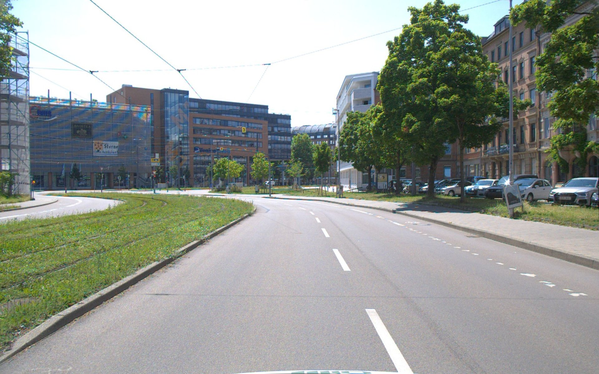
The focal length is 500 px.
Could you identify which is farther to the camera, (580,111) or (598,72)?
(580,111)

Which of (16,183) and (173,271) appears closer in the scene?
(173,271)

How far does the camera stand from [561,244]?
1242 cm

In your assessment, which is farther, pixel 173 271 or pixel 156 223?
pixel 156 223

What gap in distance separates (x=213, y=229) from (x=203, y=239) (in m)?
2.08

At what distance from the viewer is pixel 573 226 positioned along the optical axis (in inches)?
630

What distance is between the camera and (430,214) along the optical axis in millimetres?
25807

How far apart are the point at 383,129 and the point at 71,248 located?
24065 mm

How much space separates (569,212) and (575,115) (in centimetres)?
470

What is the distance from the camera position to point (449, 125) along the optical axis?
26.9m

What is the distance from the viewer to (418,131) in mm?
29030

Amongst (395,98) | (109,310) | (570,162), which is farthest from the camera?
(570,162)

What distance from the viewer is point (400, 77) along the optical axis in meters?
31.8

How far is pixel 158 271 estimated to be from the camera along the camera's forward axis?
28.5 feet

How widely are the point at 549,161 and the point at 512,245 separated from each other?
39769 millimetres

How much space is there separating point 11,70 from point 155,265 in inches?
703

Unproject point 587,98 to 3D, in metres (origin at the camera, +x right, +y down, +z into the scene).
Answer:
(8.59, -2.48, 15.29)

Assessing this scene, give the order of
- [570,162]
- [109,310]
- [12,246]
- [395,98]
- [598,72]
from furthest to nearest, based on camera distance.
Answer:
[570,162] > [395,98] > [598,72] > [12,246] > [109,310]

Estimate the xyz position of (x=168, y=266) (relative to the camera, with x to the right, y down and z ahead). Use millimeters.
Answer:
(-2530, 1469, 9372)

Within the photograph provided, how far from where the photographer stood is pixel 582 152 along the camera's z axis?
44.6m

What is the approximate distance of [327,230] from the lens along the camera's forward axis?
17.5 metres

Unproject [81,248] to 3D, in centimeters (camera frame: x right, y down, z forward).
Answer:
(-511, 140, 1155)

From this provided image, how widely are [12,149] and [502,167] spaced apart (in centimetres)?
5291
